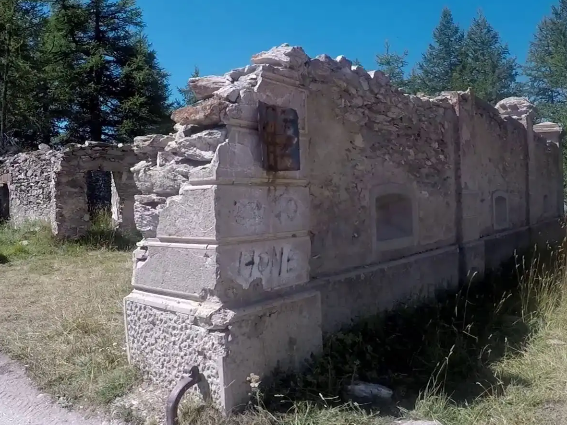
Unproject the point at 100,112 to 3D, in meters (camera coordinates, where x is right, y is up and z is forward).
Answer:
(-7.56, 4.17, 24.32)

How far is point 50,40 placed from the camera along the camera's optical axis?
2388 cm

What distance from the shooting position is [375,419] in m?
3.80

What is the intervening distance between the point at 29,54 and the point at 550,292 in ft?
72.3

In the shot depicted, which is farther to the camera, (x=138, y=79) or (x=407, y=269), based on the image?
(x=138, y=79)

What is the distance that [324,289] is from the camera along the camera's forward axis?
4897mm

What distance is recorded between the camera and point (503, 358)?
199 inches

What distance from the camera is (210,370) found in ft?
12.7

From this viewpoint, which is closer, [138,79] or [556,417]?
[556,417]

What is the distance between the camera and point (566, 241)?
400 inches

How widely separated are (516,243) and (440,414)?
6.22m

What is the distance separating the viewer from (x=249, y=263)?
4.07 m

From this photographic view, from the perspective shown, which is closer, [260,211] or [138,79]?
[260,211]

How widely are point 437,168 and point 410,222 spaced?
3.03ft

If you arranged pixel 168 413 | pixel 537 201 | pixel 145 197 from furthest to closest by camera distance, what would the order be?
pixel 537 201 → pixel 145 197 → pixel 168 413

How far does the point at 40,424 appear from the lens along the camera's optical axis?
431 cm

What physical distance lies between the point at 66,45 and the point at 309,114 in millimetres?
21937

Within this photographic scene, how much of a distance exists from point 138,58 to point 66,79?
116 inches

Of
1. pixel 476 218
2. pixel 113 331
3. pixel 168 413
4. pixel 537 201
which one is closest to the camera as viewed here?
pixel 168 413

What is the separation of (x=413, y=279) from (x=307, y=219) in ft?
6.83

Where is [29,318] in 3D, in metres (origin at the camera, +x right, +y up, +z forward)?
(-2.90, -1.21, 6.78)

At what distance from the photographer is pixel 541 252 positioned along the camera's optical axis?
941cm

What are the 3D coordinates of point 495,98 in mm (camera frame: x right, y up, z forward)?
(8505, 4591, 22018)
